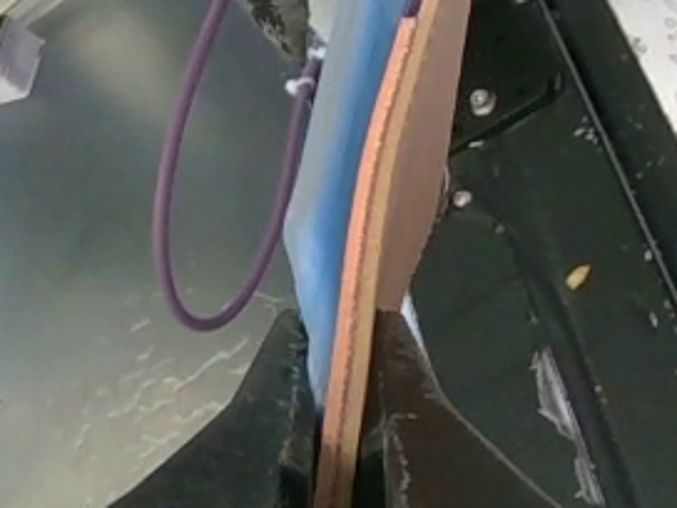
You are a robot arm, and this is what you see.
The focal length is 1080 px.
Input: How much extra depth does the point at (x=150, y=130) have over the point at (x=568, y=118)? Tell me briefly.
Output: 20 cm, approximately.
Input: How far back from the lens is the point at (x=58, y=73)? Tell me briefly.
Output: 84 cm, roughly.
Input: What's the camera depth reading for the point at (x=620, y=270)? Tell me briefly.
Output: Estimated at 49 cm.
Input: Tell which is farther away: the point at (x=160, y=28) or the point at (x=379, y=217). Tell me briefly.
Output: The point at (x=160, y=28) is farther.
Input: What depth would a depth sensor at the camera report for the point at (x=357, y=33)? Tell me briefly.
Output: The camera is 12 cm from the point at (x=357, y=33).
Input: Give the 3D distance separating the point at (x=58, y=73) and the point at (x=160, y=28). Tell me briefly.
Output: Somewhere around 11 cm.
